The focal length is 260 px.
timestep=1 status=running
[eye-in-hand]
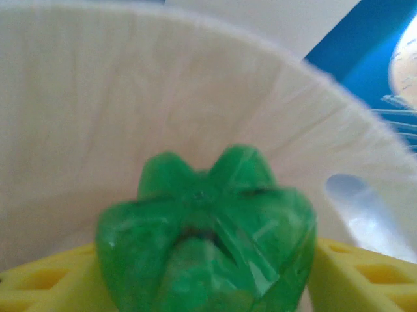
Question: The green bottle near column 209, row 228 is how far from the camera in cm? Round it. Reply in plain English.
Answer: Depth: 7 centimeters.

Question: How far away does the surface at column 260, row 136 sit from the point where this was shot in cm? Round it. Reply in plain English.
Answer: Roughly 16 centimeters from the viewpoint.

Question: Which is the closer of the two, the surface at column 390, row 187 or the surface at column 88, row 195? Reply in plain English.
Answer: Looks like the surface at column 390, row 187.

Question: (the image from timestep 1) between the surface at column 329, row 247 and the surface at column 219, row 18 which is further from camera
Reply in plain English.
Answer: The surface at column 219, row 18 is further.

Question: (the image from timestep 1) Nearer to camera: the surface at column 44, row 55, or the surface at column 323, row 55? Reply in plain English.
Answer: I'd say the surface at column 44, row 55.

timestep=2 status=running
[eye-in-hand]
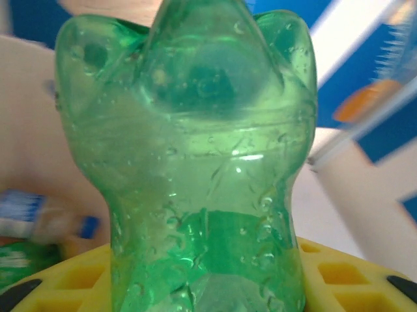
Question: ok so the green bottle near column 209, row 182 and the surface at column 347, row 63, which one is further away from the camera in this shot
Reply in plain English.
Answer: That's the surface at column 347, row 63.

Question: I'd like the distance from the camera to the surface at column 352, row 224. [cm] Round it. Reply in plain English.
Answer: 79 centimeters or so.

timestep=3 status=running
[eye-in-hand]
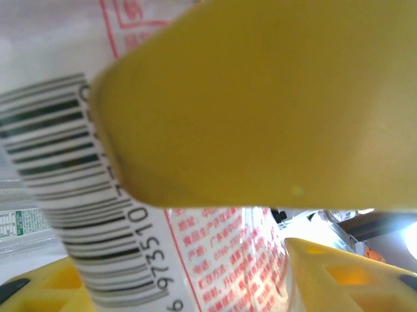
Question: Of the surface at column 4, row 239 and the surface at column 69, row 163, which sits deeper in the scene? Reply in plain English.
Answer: The surface at column 4, row 239 is the more distant one.

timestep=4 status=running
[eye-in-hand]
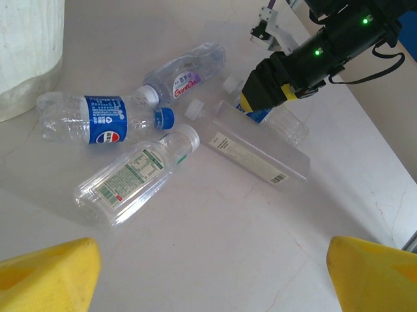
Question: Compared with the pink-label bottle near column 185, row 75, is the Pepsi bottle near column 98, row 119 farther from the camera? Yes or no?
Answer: no

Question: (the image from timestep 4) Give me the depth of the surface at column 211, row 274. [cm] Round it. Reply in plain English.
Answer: Its depth is about 31 centimeters.

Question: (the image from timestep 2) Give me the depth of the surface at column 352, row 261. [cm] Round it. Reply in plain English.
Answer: The camera is 7 centimeters from the surface at column 352, row 261.

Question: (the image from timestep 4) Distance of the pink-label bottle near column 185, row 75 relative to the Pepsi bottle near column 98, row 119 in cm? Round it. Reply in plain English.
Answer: About 15 centimeters apart.

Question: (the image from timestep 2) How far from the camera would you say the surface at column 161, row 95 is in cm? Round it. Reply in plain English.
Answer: It's roughly 7 centimeters from the lens.

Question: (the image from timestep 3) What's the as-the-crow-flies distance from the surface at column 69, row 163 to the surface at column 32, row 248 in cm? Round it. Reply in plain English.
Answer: Around 31 centimeters, point to point.

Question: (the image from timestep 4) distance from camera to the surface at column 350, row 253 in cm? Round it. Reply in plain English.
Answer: That's 8 centimeters.

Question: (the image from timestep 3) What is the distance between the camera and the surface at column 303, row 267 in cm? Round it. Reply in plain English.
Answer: Estimated at 7 centimeters.

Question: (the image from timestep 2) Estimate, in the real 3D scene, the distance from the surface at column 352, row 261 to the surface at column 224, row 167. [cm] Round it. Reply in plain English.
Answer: Estimated: 4 centimeters.

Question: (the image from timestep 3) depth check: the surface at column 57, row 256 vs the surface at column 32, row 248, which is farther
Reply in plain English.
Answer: The surface at column 57, row 256, it's more distant.

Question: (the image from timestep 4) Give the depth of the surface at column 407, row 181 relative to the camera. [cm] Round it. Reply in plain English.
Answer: The camera is 60 centimeters from the surface at column 407, row 181.

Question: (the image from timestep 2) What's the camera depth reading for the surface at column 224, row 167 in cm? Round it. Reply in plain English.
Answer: About 7 centimeters from the camera.

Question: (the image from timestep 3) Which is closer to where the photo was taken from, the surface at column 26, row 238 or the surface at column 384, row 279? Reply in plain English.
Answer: Going with the surface at column 384, row 279.

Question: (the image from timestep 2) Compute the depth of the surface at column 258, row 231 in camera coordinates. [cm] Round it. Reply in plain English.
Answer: About 7 centimeters from the camera.

